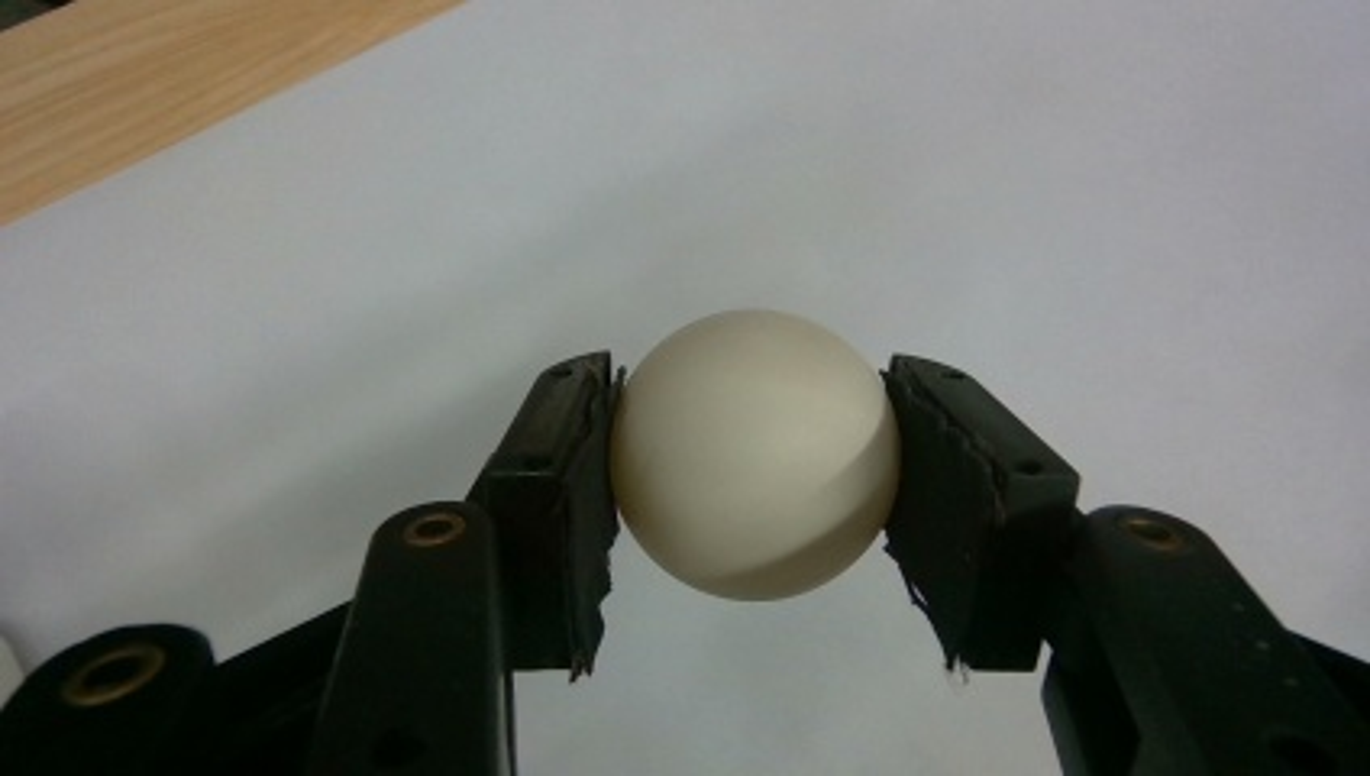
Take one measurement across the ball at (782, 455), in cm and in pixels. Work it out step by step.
Real size ≈ 3.7 cm
Edges: (612, 455), (896, 455)
Apparent size = 896 - 612 = 284 px
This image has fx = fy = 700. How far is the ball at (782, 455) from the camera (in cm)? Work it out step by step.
Distance from the camera = focal length · real size / apparent size = 700 · 3.7 / 284 = 9.1 cm
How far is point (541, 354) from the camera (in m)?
0.228
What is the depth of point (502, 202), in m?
0.242
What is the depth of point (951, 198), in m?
0.258
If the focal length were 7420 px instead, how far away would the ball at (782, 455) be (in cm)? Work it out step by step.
Distance from the camera = focal length · real size / apparent size = 7420 · 3.7 / 284 = 96.7 cm
